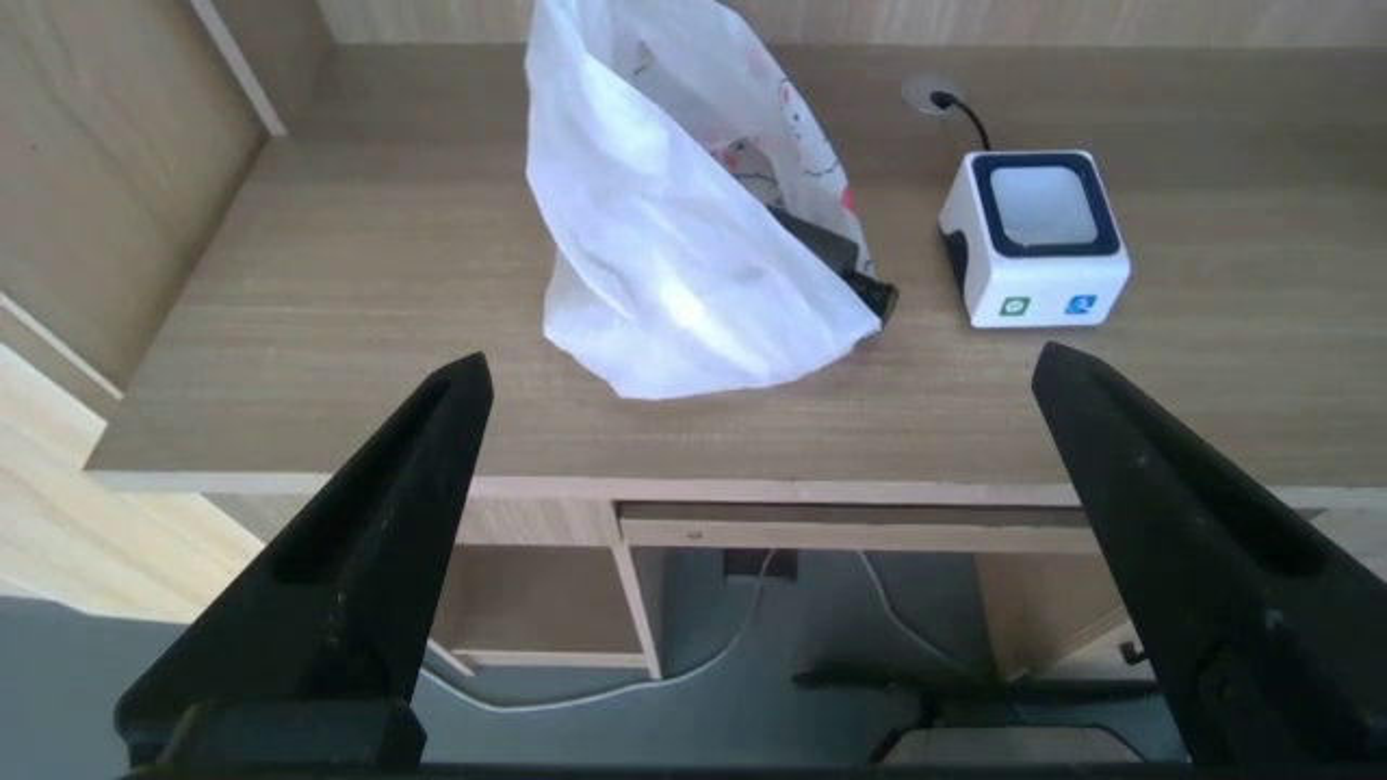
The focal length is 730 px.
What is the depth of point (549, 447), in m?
0.44
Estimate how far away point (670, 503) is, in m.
0.51
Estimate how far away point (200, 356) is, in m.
0.48
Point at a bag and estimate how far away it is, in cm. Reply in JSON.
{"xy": [696, 304], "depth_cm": 42.3}
